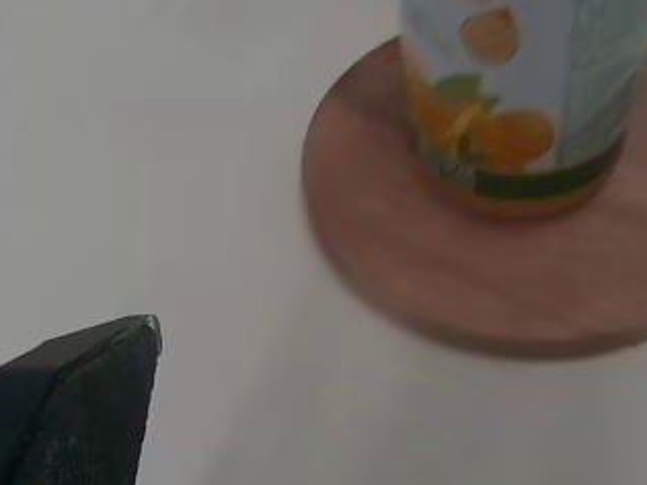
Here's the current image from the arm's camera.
Query: Can you measure point (403, 338) to point (372, 257), in inches?
Result: Close to 1.0 in.
Query: For point (567, 1) and point (403, 338), whose distance to the camera is larger?
Result: The farther one is point (403, 338).
Query: Is point (48, 393) or point (263, 420) the nearer one?
Result: point (48, 393)
Query: I'd like the distance from the camera to point (405, 375). (in inches)
Result: 8.7 in or so.
